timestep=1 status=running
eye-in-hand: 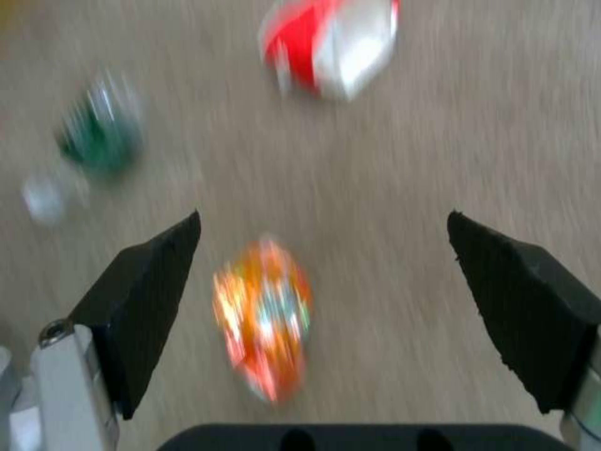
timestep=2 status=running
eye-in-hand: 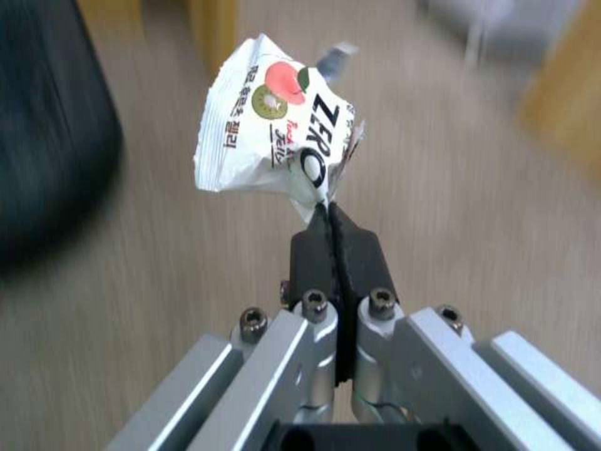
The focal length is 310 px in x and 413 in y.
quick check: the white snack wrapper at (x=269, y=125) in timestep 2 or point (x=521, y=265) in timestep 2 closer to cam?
The white snack wrapper at (x=269, y=125) in timestep 2.
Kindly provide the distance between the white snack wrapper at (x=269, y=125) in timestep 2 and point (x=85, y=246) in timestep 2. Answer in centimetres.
29.0cm.
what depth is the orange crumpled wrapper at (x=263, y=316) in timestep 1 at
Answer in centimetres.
24.6cm.
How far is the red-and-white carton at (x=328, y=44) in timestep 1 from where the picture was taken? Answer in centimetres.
31.8cm.
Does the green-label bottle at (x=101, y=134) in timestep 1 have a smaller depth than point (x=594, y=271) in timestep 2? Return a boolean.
True
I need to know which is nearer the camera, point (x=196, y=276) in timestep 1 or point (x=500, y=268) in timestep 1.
Point (x=500, y=268) in timestep 1.
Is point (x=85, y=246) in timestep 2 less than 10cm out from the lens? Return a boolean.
False
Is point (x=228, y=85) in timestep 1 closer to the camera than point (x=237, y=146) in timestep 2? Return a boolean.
False
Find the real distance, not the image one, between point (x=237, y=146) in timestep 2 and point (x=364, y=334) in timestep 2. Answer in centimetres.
8.8cm.
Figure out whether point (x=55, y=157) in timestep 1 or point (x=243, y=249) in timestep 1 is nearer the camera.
Point (x=243, y=249) in timestep 1.
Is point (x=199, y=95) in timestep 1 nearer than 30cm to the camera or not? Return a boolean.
False
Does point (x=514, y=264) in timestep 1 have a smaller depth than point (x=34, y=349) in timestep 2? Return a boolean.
True
